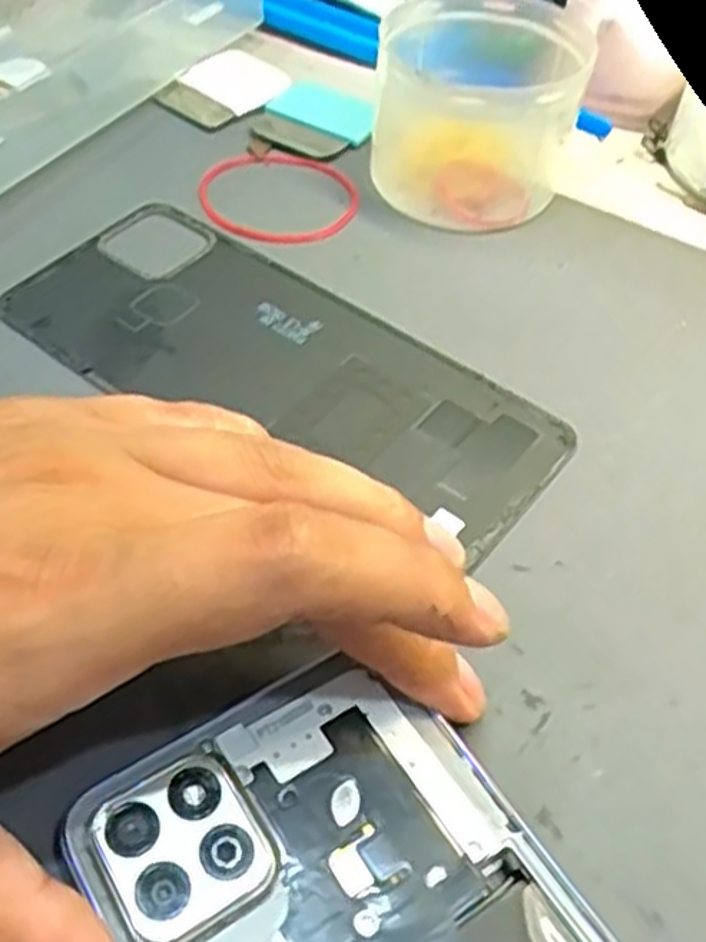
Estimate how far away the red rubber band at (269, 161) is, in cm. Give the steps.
Edge pixels: (198, 197), (360, 198)
True size ≈ 5.3 cm
Apparent size = √((360 - 198)² + (198 - 197)²) = 162 px
Focal length ≈ 930 px
Distance from the camera = focal length × true size / apparent size = 930 × 5.3 / 162 = 30.4 cm
